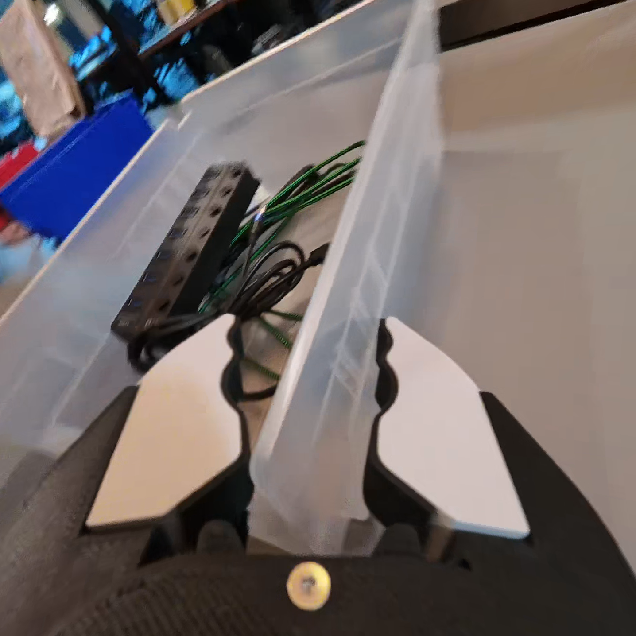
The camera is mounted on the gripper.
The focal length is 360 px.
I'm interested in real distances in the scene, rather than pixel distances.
What is the distance between the point at (178, 397) and the point at (270, 108), measured point to point? No need to be exact.

28 centimetres

Could you estimate how far the point at (408, 154) is from the camera? No need to be exact.

20 centimetres

How far is the point at (219, 228) from where the picture was taken? No need to be exact.

23 centimetres

Depth estimate for the point at (178, 397), please. No need to be exact.

9 centimetres

